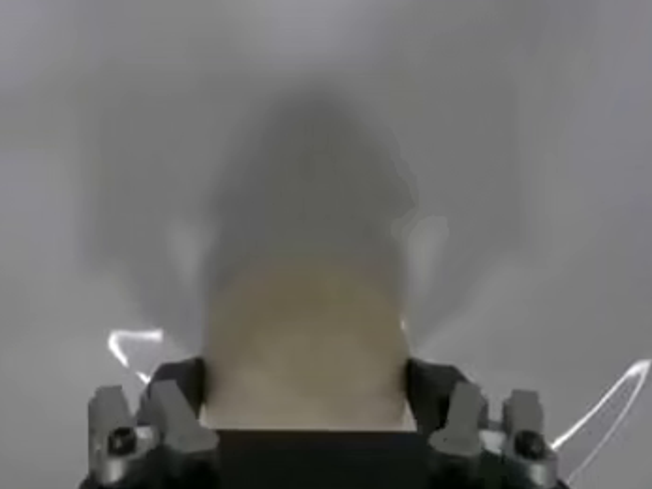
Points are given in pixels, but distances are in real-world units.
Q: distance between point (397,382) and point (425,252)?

Straight line: 5.3 centimeters.

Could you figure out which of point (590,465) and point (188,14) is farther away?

The farther one is point (590,465).

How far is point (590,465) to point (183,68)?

approx 23.1 centimeters

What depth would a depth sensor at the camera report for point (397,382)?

It's about 23.1 centimeters away.

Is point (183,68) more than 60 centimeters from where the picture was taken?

no

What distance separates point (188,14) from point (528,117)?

approx 13.7 centimeters

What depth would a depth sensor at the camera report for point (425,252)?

It's 25.1 centimeters away.

